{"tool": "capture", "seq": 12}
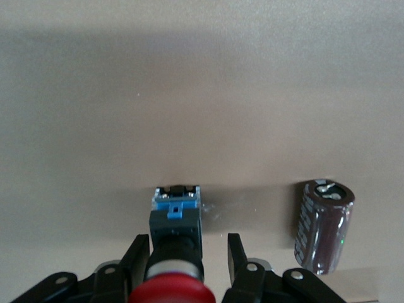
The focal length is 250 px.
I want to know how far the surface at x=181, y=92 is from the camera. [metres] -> About 0.14 meters
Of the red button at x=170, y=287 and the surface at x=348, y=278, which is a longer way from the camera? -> The surface at x=348, y=278
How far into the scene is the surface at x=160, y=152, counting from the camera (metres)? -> About 0.15 meters
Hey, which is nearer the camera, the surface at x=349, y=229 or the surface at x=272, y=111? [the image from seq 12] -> The surface at x=272, y=111
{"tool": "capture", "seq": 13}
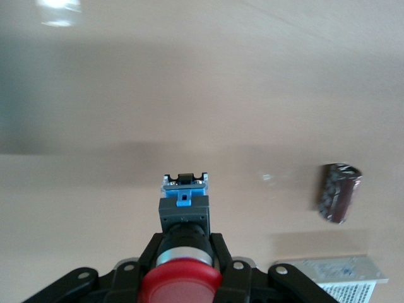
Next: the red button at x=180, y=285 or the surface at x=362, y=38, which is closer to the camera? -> The red button at x=180, y=285
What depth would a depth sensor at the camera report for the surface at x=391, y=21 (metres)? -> About 0.21 meters
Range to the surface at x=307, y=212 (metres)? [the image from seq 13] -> About 0.30 meters
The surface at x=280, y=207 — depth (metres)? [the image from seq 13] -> About 0.29 meters
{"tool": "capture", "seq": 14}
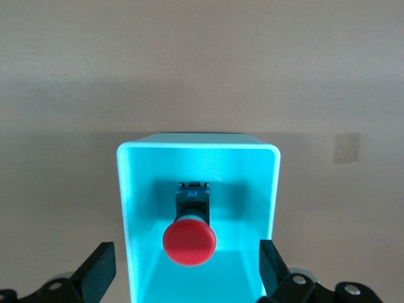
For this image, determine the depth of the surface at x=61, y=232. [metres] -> About 0.26 meters
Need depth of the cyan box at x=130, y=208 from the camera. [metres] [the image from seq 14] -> About 0.18 meters
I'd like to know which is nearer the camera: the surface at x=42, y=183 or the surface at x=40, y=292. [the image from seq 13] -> The surface at x=40, y=292
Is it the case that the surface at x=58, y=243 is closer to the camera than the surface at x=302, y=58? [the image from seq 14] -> No
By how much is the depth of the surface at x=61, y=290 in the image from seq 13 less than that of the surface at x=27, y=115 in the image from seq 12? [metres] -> 0.05 meters
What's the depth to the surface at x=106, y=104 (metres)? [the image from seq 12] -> About 0.14 meters
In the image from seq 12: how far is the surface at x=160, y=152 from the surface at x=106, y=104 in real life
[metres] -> About 0.04 meters
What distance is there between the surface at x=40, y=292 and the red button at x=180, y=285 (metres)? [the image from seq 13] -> About 0.05 meters
